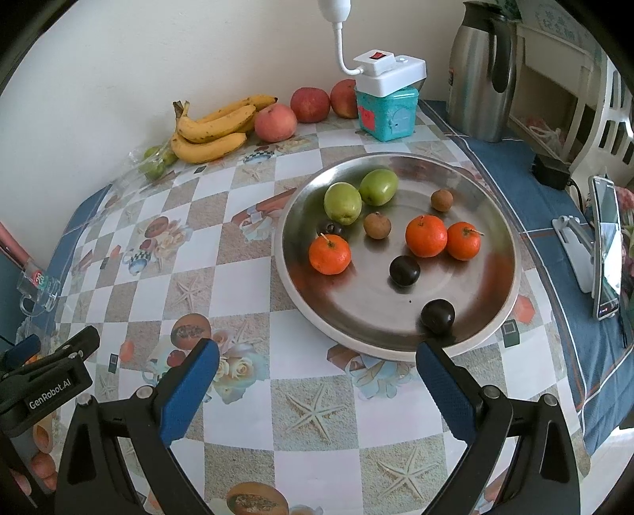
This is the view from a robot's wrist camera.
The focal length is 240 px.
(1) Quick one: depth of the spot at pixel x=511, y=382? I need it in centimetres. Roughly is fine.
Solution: 14 cm
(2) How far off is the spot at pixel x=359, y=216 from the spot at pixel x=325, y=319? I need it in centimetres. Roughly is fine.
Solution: 13 cm
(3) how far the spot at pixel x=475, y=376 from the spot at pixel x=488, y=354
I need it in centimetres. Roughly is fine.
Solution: 2 cm
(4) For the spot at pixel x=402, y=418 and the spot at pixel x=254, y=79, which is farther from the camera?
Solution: The spot at pixel x=254, y=79
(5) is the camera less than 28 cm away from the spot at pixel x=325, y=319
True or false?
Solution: True
